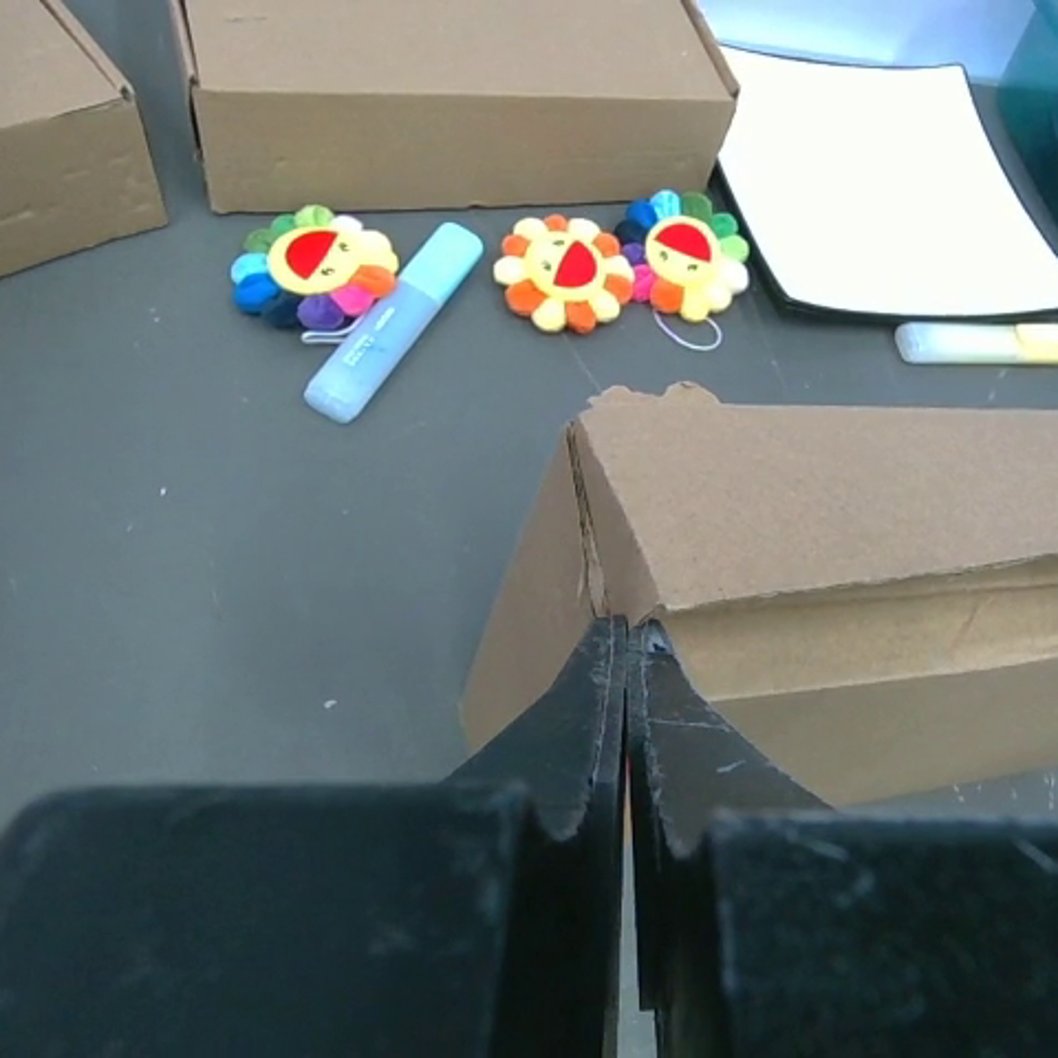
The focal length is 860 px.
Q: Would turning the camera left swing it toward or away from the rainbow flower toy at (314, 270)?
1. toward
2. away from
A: 1. toward
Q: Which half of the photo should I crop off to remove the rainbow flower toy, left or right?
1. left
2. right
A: 1. left
